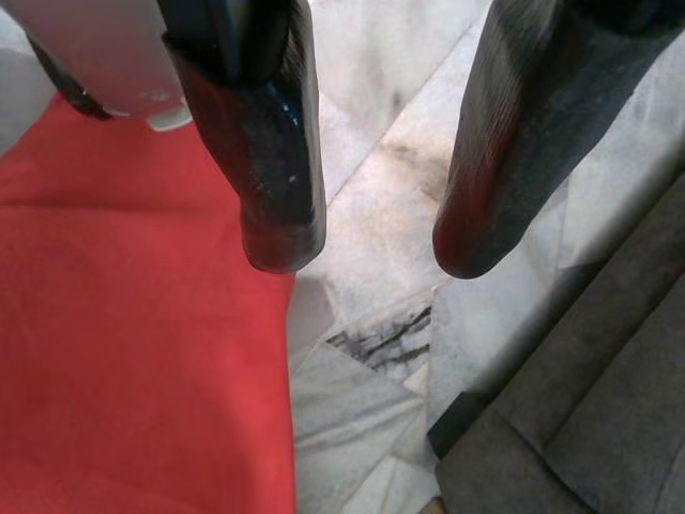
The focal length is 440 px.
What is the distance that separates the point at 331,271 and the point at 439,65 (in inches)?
14.37

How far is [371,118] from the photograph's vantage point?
66.6 cm

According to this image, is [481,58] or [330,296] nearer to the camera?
[481,58]

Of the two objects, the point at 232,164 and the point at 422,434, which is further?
the point at 422,434

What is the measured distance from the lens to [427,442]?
0.854m

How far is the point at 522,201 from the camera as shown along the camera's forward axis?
6.9 centimetres

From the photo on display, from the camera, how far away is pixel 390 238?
0.739 meters

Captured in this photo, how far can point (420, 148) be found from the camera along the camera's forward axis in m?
0.697

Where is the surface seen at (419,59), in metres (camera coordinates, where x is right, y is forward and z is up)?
(0.110, 0.649, 0.295)

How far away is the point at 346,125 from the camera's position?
2.172 feet

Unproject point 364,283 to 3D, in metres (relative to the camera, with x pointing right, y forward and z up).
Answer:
(0.032, 0.754, -0.047)

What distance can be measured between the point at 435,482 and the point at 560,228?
1.826 feet

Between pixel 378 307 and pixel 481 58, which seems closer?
pixel 481 58

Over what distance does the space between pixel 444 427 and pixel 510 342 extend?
212mm

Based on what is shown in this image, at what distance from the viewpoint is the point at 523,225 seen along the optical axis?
79 millimetres

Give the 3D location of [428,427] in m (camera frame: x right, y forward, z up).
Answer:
(0.162, 0.849, -0.336)

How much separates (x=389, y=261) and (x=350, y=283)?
0.249 feet

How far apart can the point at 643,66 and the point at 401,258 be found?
700mm

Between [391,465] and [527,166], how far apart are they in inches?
35.01

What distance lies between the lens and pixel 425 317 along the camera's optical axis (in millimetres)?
802

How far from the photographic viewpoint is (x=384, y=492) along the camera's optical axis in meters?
0.848
